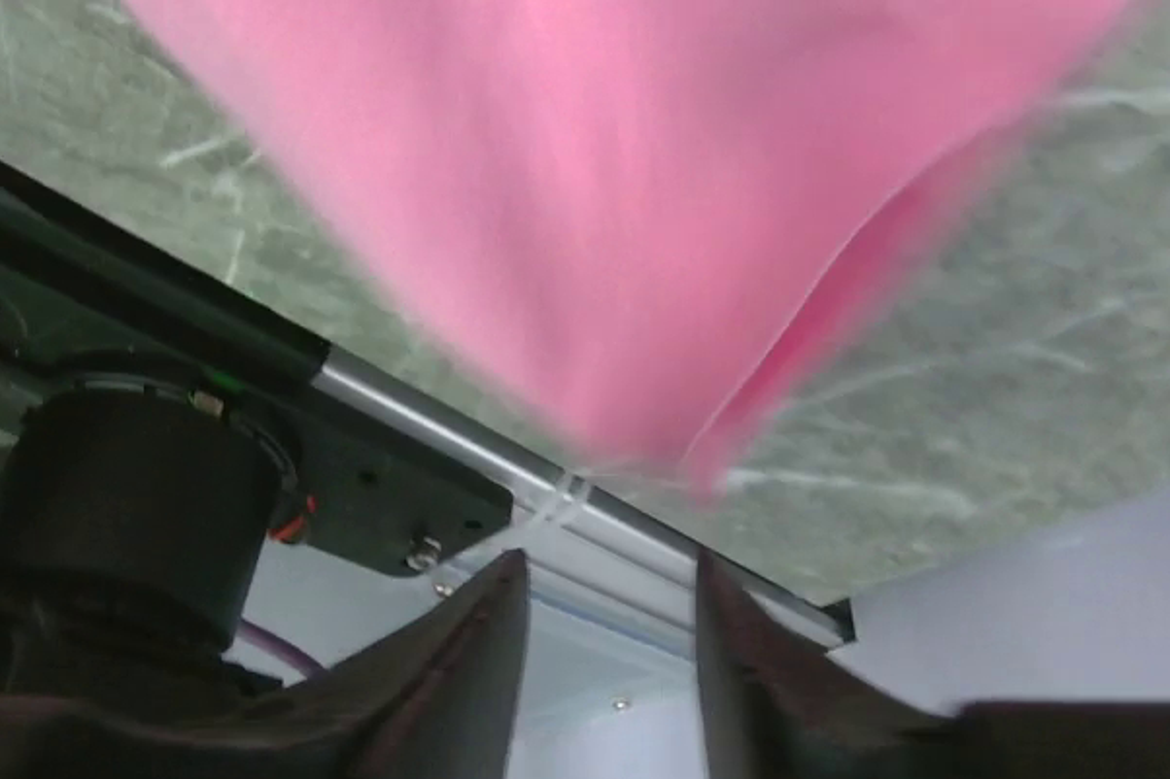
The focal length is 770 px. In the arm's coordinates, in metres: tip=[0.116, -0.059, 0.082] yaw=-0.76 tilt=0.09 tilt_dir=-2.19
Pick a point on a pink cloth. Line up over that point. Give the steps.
Pink cloth: at (646, 204)
Spot straight below the gripper: (610, 284)
Offset right in the picture ≈ 0.009 m
Offset up in the picture ≈ 0.024 m
Picture right, in the arm's axes = (cos(yaw), sin(yaw)) = (cos(-0.76), sin(-0.76)) = (0.725, -0.689)
Picture up, in the arm's axes = (-sin(yaw), cos(yaw)) = (0.689, 0.725)
Move = offset right × picture right + offset up × picture up = 0.009 × (0.725, -0.689) + 0.024 × (0.689, 0.725) = (0.023, 0.011) m
Target = tip + move = (0.116, -0.059) + (0.023, 0.011) = (0.139, -0.048) m
Length of the move = √(0.023² + 0.011²) = 0.025 m
Lined up before the move (within 0.02 m)? 0.025 ≥ 0.02, so no
